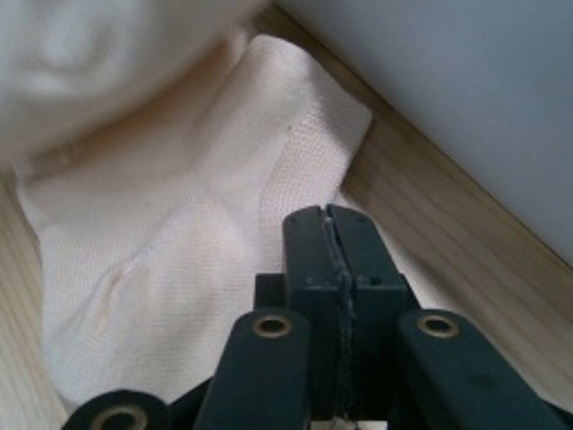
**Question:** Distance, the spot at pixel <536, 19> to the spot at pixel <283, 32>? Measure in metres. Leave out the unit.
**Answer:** 0.100

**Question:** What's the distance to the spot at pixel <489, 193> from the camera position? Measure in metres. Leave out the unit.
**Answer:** 0.129

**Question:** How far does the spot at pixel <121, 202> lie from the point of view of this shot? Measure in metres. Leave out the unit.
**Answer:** 0.134

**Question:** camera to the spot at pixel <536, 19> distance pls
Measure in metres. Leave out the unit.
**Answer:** 0.082

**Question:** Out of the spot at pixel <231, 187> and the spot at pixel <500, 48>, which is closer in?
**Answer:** spot at pixel <500, 48>

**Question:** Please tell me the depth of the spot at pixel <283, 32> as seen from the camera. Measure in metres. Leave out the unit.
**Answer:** 0.168

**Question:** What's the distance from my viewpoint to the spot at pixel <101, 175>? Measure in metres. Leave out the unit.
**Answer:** 0.139

